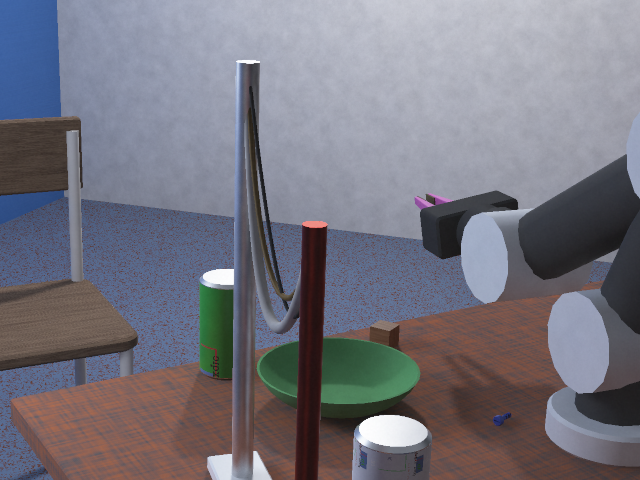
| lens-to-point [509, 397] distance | 1.25 metres |
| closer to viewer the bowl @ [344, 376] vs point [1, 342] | The bowl @ [344, 376] |
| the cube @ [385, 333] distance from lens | 1.37 metres |
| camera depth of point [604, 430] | 1.10 metres |
